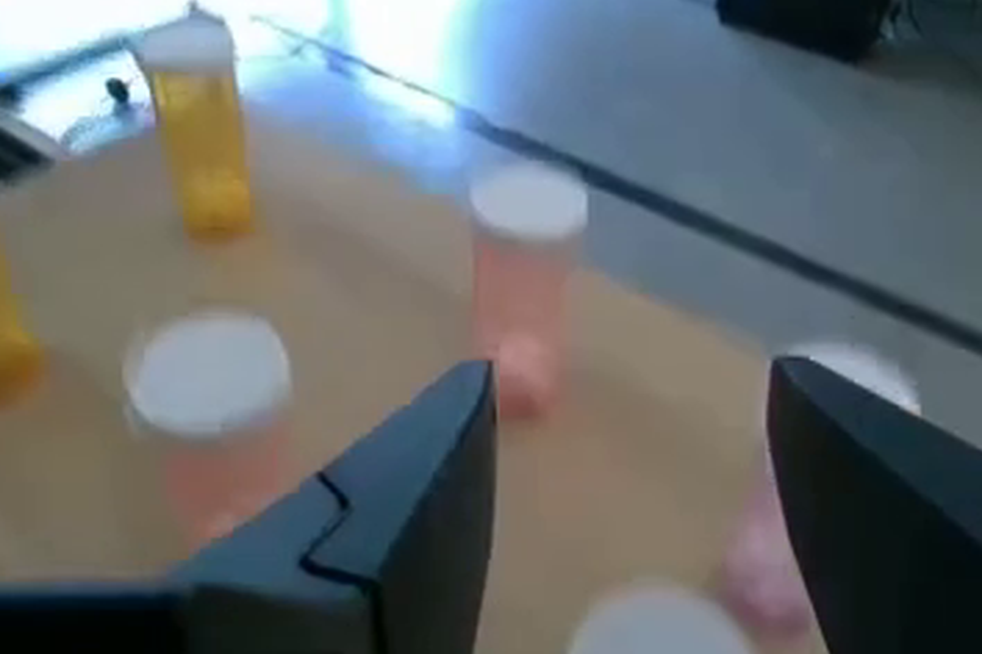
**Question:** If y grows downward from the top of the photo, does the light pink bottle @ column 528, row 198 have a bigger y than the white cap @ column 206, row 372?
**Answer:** No.

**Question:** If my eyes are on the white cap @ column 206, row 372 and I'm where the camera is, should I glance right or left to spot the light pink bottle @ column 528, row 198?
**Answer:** Right.

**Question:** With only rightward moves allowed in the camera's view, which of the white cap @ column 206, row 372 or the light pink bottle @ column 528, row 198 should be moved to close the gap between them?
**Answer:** The white cap.

